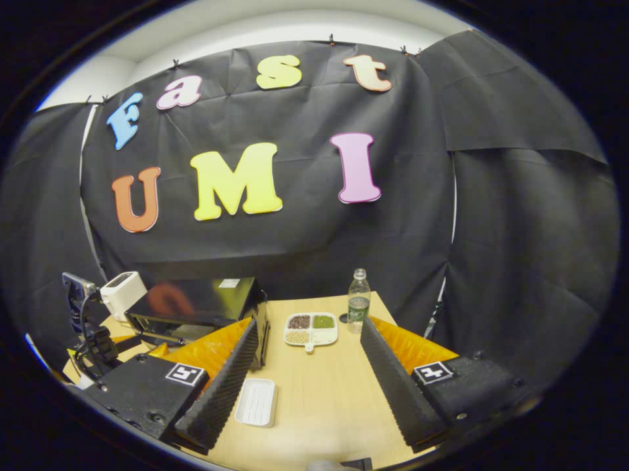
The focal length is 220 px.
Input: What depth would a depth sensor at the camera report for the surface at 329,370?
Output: 41.8 centimeters.
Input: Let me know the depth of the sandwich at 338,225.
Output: Not in frame.
